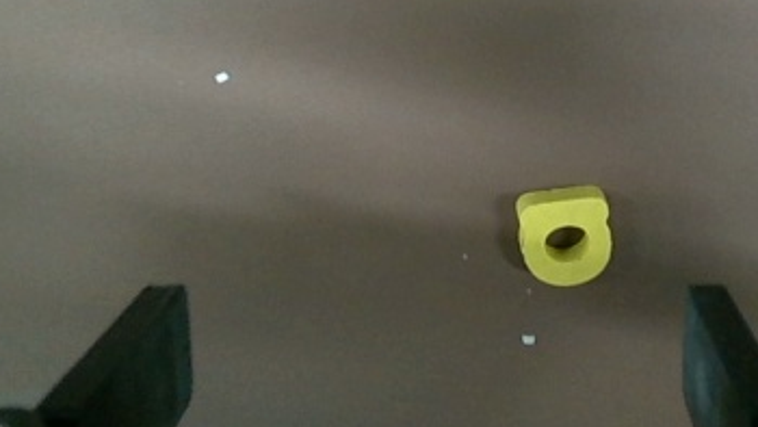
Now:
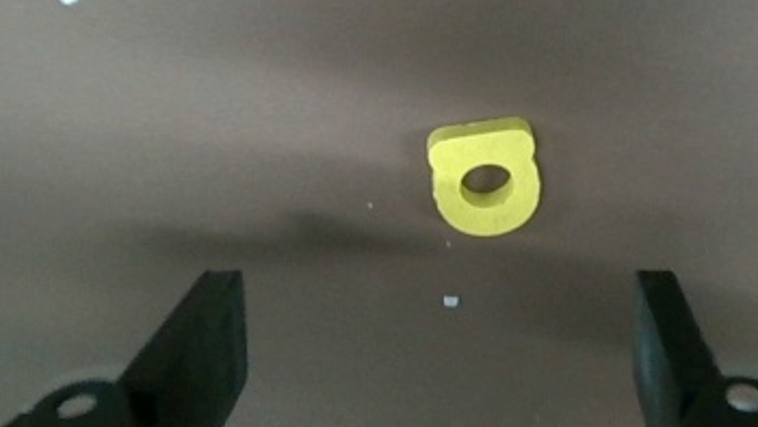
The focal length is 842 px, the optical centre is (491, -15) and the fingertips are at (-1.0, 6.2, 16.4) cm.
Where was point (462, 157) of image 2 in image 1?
[547, 219]
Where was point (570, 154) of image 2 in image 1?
[638, 217]
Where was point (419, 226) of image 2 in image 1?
[506, 276]
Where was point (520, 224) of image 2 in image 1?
[595, 275]
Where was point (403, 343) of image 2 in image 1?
[486, 375]
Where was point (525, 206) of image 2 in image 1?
[599, 261]
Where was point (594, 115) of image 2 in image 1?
[652, 178]
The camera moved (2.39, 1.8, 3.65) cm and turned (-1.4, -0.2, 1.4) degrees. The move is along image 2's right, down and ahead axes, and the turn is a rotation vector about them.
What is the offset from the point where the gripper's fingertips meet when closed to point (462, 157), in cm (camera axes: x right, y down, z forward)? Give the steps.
Match in image 1: (547, 219)
Lens distortion: small
Without the rotation = (547, 219) rotated by (1.4, 0.2, -1.4) degrees = (555, 196)
Shift in x = 555 − 462 = 93 px
Pixels from centre = 555 − 491 = 64 px
Depth = (focal length × move right − pixels from centre × move ahead) ÷ shift = (842 × 2.39 − 64 × 3.65) ÷ 93 = (2012.38 − 233.6) ÷ 93 = 1778.78 ÷ 93 = 19.1 cm
Right of the camera = (x − centre x) × depth ÷ focal length = (462 − 491) × 19.1 ÷ 842 = -0.7 cm
Down from the camera = (y − centre y) × depth ÷ focal length = (157 − (-15)) × 19.1 ÷ 842 = 3.9 cm
Offset = (right, down, depth) − fingertips = (-0.7, 3.9, 19.1) − (-1.0, 6.2, 16.4) = (0.3, -2.3, 2.7) cm
Would closing now pinch that exact spot? no
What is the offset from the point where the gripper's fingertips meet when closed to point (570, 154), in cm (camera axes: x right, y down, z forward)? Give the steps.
Match in image 1: (638, 217)
Lens distortion: small
Without the rotation = (638, 217) rotated by (1.4, 0.2, -1.4) degrees = (645, 191)
Shift in x = 645 − 570 = 75 px
Pixels from centre = 645 − 491 = 154 px
Depth = (focal length × move right − pixels from centre × move ahead) ÷ shift = (842 × 2.39 − 154 × 3.65) ÷ 75 = (2012.38 − 562.1) ÷ 75 = 1450.28 ÷ 75 = 19.3 cm
Right of the camera = (x − centre x) × depth ÷ focal length = (570 − 491) × 19.3 ÷ 842 = 1.8 cm
Down from the camera = (y − centre y) × depth ÷ focal length = (154 − (-15)) × 19.3 ÷ 842 = 3.9 cm
Offset = (right, down, depth) − fingertips = (1.8, 3.9, 19.3) − (-1.0, 6.2, 16.4) = (2.8, -2.3, 2.9) cm
Would closing now pinch that exact spot? no
